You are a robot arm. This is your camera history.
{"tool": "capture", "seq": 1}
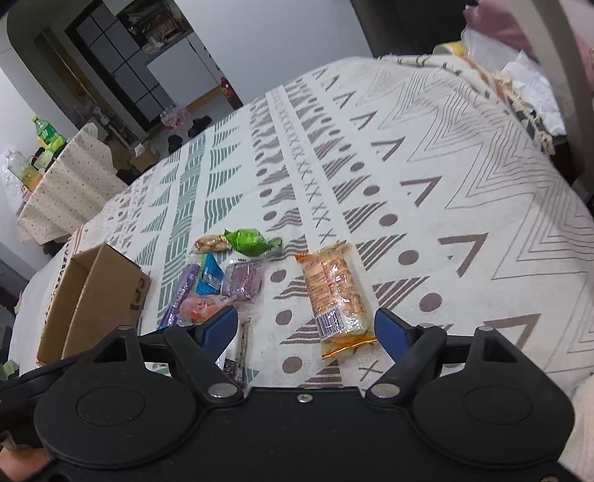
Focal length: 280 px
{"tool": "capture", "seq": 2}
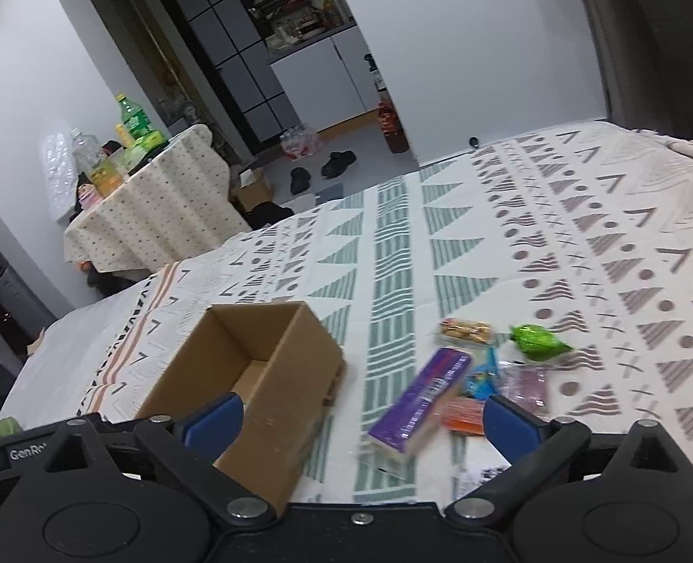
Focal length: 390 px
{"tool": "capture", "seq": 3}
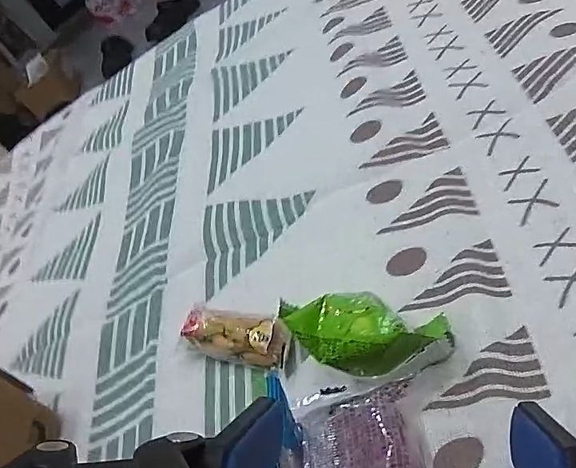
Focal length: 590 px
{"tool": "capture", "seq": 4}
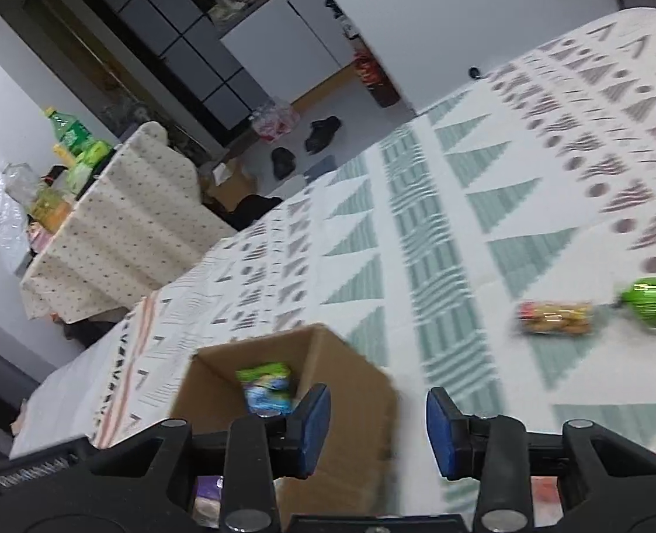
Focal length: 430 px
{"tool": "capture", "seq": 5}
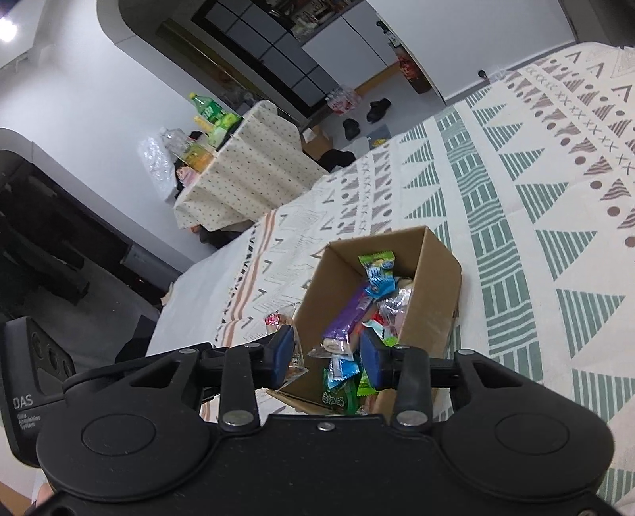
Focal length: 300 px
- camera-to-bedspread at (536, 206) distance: 29 centimeters
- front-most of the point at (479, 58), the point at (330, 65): the point at (479, 58)
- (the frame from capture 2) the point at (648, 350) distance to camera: 25 centimeters
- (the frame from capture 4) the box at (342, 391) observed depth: 26 centimeters
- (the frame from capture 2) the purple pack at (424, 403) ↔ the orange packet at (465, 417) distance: 4 centimeters
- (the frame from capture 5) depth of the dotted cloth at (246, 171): 94 centimeters
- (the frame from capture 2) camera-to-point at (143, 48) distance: 262 centimeters
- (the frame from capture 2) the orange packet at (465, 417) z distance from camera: 27 centimeters
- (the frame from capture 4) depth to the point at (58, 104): 154 centimeters
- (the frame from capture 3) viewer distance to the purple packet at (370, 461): 18 centimeters
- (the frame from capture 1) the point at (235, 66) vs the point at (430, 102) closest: the point at (430, 102)
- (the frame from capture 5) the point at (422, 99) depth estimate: 161 centimeters
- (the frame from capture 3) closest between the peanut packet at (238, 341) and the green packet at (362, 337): the green packet
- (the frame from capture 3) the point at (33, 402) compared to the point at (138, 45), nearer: the point at (33, 402)
